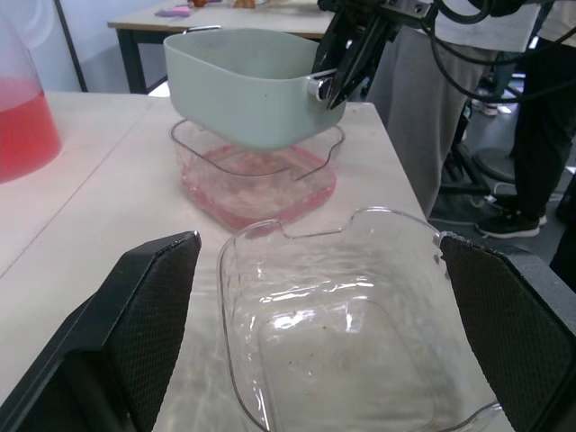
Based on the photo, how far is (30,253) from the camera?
1.053 ft

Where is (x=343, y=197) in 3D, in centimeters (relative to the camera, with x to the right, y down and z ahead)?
(6.1, -2.2, 40.1)

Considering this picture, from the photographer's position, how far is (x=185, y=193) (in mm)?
396

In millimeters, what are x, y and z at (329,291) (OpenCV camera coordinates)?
(33, 61, 293)

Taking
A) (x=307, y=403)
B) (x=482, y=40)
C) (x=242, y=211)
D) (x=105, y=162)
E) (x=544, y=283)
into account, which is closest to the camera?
(x=544, y=283)

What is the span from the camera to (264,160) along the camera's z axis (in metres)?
0.419

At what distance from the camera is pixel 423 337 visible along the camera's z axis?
0.260 m

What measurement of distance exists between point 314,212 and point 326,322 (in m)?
0.135

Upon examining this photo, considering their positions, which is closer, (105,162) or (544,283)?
(544,283)

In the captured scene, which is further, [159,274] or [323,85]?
[323,85]

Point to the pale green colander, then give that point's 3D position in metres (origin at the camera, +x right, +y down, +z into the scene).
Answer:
(251, 89), at (-0.030, -0.099, 0.273)

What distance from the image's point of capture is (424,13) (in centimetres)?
25.3

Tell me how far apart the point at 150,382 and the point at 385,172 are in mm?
428

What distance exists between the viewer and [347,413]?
0.710 feet

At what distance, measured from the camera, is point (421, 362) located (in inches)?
9.67

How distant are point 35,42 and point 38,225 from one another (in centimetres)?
25.1

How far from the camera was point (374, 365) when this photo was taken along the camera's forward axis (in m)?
0.243

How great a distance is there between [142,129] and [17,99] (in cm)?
15.9
